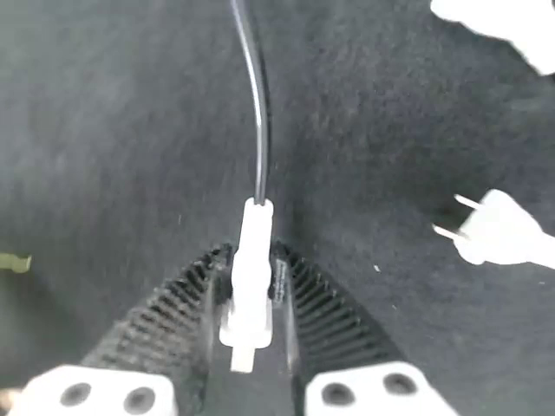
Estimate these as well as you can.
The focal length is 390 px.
The white plug near (248, 294): more than 19 cm from the lens or not? Return a boolean.
false
In terms of depth, which comes first from the camera: the point at (291, 308) or the point at (200, 253)?
point at (291, 308)
The point at (533, 276) is how far from the camera? Use cm. Number only.
14.6
Distance of the point at (146, 198) from the lens? Use cm. Number only.
13.3
